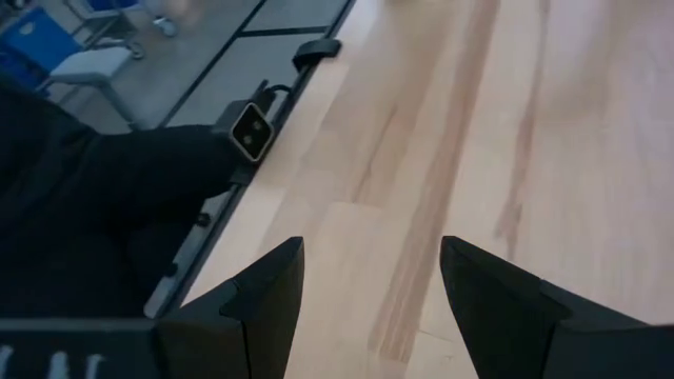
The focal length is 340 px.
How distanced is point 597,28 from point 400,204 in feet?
0.775

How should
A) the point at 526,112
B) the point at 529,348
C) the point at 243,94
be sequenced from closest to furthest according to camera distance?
1. the point at 529,348
2. the point at 526,112
3. the point at 243,94

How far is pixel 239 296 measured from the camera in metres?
0.066

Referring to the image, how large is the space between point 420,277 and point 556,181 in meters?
0.115

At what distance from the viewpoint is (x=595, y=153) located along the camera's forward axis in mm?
234

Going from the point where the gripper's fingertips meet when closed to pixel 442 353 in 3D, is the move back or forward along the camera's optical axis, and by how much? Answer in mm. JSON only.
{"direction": "forward", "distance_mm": 89}

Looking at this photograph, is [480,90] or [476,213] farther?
[480,90]

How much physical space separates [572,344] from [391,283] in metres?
0.182

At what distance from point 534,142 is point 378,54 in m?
0.194

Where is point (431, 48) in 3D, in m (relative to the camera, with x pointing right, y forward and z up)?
(0.097, 0.349, 0.147)

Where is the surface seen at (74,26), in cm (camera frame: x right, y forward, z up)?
(-201.3, 258.2, 126.6)

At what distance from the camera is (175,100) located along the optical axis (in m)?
2.143

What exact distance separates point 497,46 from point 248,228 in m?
0.286

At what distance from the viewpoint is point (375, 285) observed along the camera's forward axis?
23.3 centimetres

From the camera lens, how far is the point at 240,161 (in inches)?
12.63

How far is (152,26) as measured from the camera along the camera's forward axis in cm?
268.8

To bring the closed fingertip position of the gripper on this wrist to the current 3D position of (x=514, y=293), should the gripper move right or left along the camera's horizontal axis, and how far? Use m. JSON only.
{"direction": "right", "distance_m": 0.025}

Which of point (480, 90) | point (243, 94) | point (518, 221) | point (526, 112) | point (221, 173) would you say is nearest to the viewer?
point (518, 221)

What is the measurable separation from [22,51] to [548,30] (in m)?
2.941

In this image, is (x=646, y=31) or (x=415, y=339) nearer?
(x=415, y=339)

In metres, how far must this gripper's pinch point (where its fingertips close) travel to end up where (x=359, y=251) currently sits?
0.145

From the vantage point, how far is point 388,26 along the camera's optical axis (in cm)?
39.5

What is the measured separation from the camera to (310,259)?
261 millimetres

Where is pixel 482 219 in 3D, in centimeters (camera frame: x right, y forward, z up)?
(10.1, 23.5, -1.9)

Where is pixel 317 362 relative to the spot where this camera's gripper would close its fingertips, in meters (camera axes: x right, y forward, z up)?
(-0.023, 0.109, -0.091)

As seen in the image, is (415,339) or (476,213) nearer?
(415,339)

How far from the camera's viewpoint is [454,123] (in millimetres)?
287
